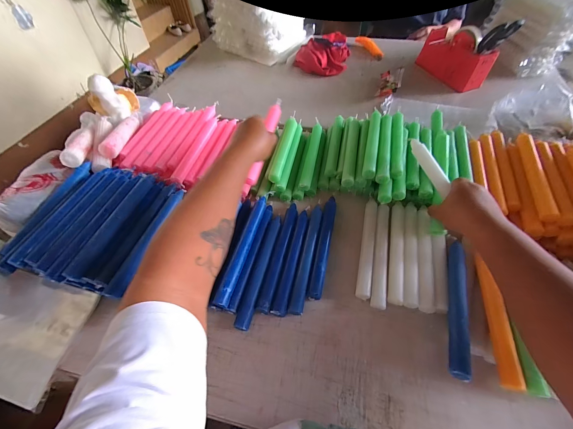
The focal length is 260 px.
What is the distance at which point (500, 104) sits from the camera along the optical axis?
63.8 cm

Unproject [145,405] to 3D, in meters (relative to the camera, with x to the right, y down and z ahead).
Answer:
(-0.100, 0.135, 0.181)

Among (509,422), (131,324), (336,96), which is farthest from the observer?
(336,96)

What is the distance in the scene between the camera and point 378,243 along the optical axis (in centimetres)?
44.6

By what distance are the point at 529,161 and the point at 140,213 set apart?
2.281ft

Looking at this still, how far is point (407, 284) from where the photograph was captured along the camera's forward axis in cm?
39.9

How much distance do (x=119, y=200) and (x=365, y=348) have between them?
458mm

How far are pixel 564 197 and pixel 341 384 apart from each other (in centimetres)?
43.5

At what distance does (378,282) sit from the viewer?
1.318 ft

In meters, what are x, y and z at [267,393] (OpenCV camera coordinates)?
(-0.025, 0.235, 0.336)

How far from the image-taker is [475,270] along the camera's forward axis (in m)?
0.39

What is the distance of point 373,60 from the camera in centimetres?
87.7

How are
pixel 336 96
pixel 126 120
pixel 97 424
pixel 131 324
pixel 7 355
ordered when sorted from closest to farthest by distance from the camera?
pixel 97 424, pixel 131 324, pixel 7 355, pixel 126 120, pixel 336 96

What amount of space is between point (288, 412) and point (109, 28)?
96.74 inches

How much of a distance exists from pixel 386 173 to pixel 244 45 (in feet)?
2.54

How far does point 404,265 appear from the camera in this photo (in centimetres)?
41.7

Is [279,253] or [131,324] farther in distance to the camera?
[279,253]

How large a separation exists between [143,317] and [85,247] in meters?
0.24

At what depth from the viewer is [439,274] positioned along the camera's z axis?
1.314 ft

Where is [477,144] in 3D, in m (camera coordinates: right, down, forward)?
(0.390, -0.142, 0.523)

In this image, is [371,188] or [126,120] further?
[126,120]

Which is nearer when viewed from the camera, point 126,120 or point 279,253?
point 279,253

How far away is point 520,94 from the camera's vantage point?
1.990ft
